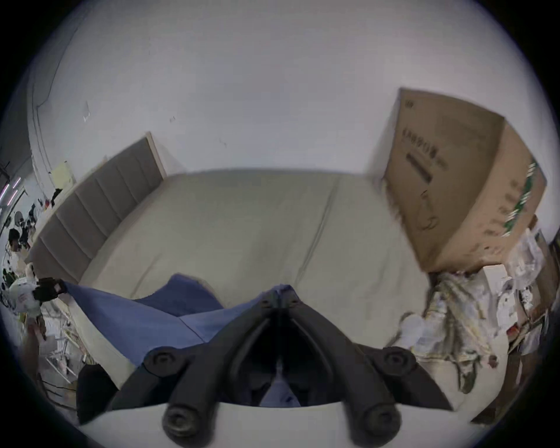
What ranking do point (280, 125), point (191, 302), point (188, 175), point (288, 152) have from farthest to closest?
point (188, 175) → point (288, 152) → point (280, 125) → point (191, 302)

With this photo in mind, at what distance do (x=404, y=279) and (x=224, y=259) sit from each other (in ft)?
1.779

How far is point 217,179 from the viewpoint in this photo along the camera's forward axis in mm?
875

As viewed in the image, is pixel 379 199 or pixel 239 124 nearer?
pixel 379 199

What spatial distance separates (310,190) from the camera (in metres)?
0.714

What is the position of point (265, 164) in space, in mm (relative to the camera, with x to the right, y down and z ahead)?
(-82, -339, 905)

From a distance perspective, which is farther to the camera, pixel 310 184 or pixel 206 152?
pixel 206 152

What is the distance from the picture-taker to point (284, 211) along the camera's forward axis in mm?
622

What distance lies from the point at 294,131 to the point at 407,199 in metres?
0.606

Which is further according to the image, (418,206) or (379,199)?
(379,199)

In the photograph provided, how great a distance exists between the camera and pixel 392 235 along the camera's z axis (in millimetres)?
499

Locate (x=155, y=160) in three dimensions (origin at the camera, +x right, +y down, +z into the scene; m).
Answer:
(-0.910, -0.461, 0.934)

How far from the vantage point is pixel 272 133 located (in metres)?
0.774

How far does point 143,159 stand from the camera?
0.821 m

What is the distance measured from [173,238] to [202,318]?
0.371 m

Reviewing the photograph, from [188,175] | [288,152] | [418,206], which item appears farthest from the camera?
[188,175]

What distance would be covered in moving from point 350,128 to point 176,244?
36.04 inches

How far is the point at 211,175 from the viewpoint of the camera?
3.043 ft

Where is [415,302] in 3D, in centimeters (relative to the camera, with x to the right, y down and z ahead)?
(37.3, 21.5, 32.3)

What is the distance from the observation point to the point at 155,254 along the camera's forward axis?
20.08 inches

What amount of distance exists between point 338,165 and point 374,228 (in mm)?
442

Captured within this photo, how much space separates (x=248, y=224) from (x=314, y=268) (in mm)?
281

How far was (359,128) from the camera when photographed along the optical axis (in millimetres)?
662
